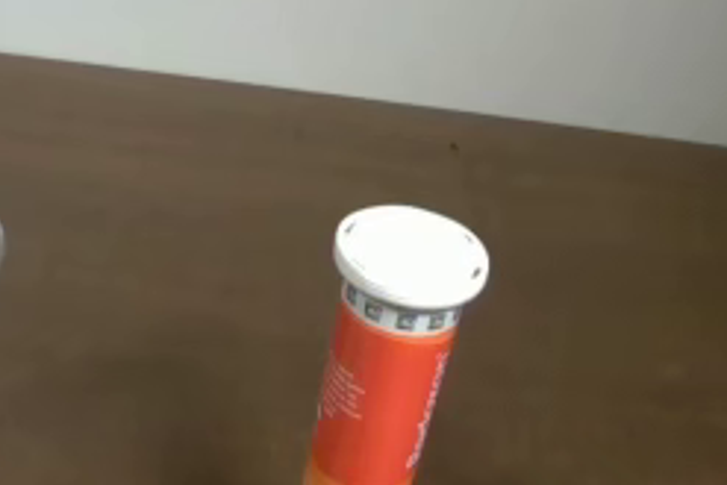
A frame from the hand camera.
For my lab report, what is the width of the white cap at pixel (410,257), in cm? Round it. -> 3
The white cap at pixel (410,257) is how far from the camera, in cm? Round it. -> 21
